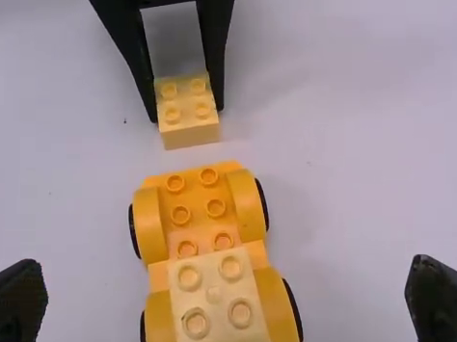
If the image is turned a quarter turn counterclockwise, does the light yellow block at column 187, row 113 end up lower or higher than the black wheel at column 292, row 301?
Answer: lower
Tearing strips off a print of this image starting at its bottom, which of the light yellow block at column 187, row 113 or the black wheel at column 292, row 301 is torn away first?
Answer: the black wheel
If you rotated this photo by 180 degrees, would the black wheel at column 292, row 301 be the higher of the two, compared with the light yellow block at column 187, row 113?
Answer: yes
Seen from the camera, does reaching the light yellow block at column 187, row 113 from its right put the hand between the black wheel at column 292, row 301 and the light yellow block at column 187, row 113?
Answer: yes
